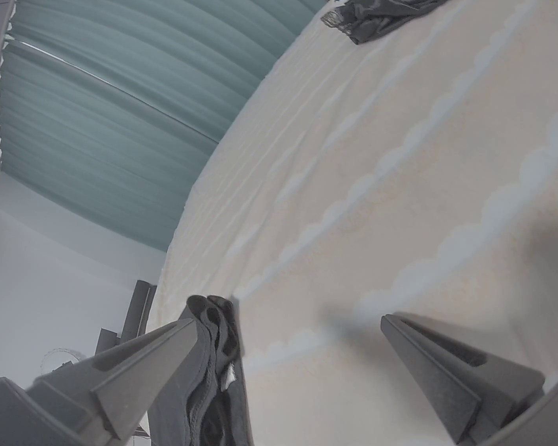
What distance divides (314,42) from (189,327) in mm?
707

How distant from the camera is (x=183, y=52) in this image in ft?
3.481

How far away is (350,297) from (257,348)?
101 millimetres

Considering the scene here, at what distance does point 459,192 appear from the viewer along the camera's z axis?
0.273ft

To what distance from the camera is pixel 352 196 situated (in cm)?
14.7

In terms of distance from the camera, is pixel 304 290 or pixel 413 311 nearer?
pixel 413 311

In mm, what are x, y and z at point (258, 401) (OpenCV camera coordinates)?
(-17, 142, 131)

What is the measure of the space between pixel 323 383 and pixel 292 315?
55mm

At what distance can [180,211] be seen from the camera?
6.531ft

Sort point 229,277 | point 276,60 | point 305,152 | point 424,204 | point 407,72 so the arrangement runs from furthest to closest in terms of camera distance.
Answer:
1. point 276,60
2. point 229,277
3. point 305,152
4. point 407,72
5. point 424,204

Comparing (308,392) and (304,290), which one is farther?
(304,290)

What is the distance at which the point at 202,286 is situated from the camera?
343mm

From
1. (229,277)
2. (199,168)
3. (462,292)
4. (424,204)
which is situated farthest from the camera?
(199,168)

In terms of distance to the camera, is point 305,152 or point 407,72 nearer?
point 407,72

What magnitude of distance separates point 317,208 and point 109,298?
281.3cm

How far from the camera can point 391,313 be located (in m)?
0.091

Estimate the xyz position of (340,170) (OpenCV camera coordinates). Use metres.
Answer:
(0.053, -0.045, 0.169)

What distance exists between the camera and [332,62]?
0.952 ft

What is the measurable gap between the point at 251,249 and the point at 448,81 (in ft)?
0.822

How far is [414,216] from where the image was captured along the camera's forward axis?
0.102 meters

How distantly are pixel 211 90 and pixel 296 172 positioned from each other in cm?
147.4

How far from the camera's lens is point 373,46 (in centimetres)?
20.1

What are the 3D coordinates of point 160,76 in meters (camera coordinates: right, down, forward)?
(-0.853, -1.045, 1.141)
